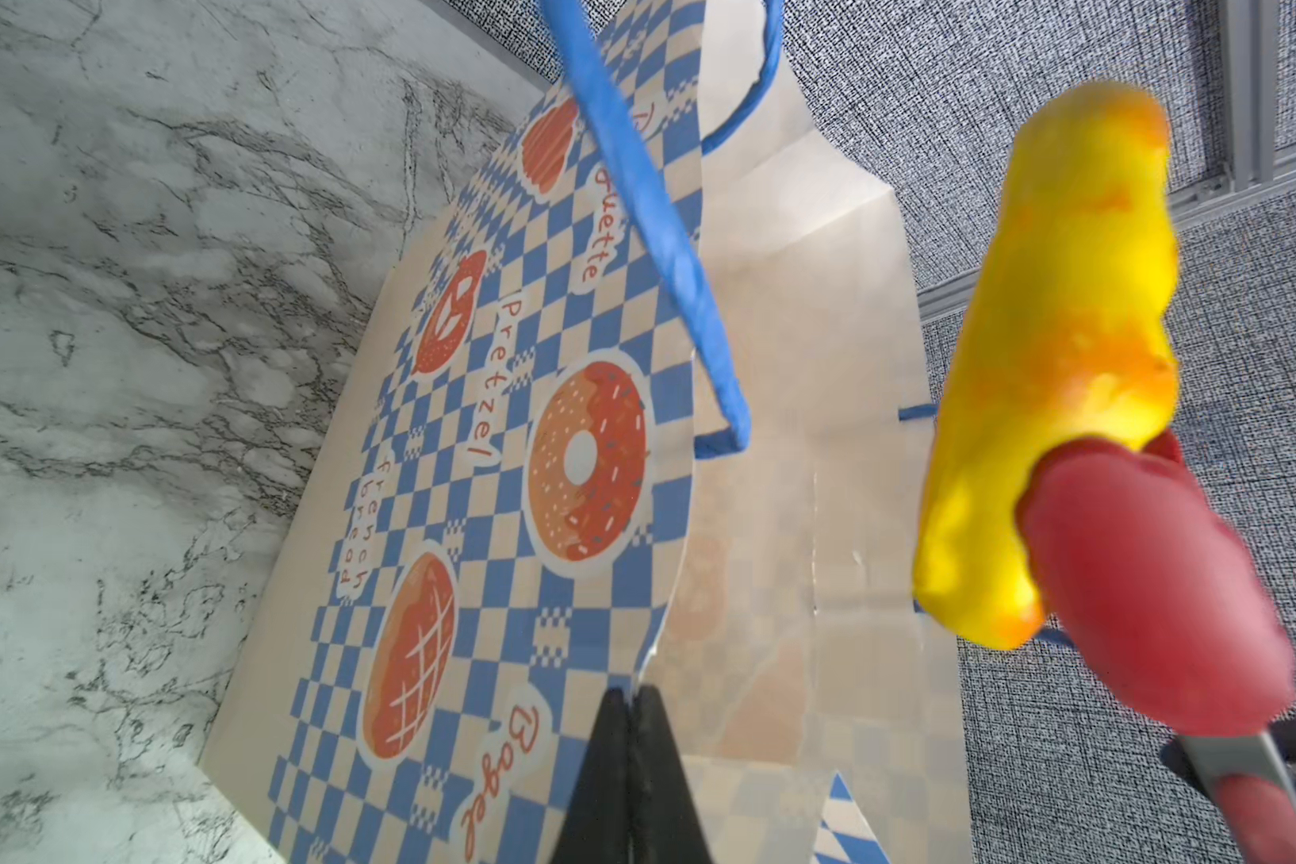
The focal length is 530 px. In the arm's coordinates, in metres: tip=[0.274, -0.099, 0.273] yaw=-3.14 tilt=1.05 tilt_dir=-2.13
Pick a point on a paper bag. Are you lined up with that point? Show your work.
Paper bag: at (471, 586)
Spot straight below the gripper: (276, 650)
Gap right in the picture ≈ -0.005 m, after correcting for the viewing angle (in raw pixels, the point is right of the landing spot)
Gap up in the picture ≈ 0.021 m
Picture right, in the arm's axes = (cos(yaw), sin(yaw)) = (cos(-3.14), sin(-3.14)) = (-1.000, -0.002)
Picture up, in the arm's axes = (-sin(yaw), cos(yaw)) = (0.002, -1.000)
Move = gap right · picture right + gap up · picture up = -0.005 · (-1.000, -0.002) + 0.021 · (0.002, -1.000) = (0.005, -0.021) m
Goal = tip + move = (0.274, -0.099) + (0.005, -0.021) = (0.279, -0.120) m
Length of the move = √(0.005² + (-0.021)²) = 0.022 m
Lined up (within 0.02 m)? 0.022 ≥ 0.02, so no
